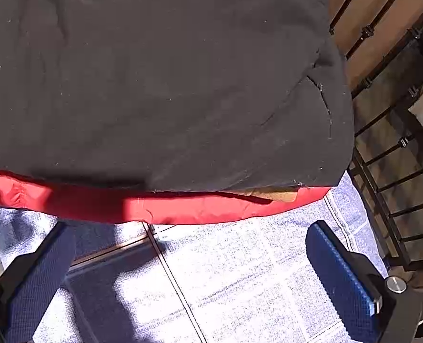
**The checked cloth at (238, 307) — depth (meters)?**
approx. 0.474 m

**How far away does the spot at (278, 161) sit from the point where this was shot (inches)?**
approx. 8.9 in

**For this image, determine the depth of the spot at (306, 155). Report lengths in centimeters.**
approx. 23.2 cm

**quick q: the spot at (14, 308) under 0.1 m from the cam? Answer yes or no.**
yes

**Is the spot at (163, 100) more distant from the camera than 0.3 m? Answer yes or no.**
no

